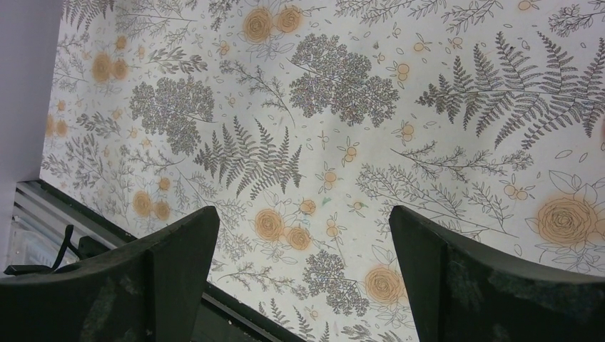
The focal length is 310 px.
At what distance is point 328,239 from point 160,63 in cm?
33.0

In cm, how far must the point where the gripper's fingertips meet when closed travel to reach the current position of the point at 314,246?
21.4

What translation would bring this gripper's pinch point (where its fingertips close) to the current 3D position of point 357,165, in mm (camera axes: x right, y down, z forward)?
(56, -28, 178)

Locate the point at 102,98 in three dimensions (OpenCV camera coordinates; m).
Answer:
(-0.316, -0.118, 0.476)

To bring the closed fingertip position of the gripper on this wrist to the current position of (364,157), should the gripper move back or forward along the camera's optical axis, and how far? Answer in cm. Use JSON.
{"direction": "forward", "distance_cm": 17.5}

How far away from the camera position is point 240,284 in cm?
39.7

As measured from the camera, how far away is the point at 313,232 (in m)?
0.353

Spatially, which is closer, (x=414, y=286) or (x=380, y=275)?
(x=414, y=286)

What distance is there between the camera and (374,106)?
12.46 inches

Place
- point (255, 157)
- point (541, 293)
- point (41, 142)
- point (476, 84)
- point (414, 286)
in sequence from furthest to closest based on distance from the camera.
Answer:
point (41, 142) → point (255, 157) → point (476, 84) → point (414, 286) → point (541, 293)

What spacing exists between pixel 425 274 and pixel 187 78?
1.295 feet

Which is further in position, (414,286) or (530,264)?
(414,286)

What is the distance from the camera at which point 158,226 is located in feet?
1.469

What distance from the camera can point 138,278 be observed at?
8.0 centimetres

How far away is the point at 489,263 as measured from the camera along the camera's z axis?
0.249 ft

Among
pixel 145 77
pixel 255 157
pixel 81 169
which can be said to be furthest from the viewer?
pixel 81 169

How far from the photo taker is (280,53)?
35.3 centimetres

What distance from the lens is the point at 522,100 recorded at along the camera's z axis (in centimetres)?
26.7

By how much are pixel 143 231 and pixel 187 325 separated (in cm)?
40.2

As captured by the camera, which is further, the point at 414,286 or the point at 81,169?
the point at 81,169

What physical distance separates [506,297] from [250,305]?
0.377 m

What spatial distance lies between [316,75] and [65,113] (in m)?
0.450

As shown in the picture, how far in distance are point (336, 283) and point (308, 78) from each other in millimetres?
231

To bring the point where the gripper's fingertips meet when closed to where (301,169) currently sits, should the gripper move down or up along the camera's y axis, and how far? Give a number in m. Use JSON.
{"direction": "up", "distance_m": 0.024}

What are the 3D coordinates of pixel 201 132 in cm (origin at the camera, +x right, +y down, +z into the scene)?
(-13.6, -5.6, 40.5)

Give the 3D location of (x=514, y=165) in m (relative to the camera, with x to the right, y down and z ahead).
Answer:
(0.186, -0.008, 0.273)

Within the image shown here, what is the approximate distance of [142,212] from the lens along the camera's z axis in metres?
0.458
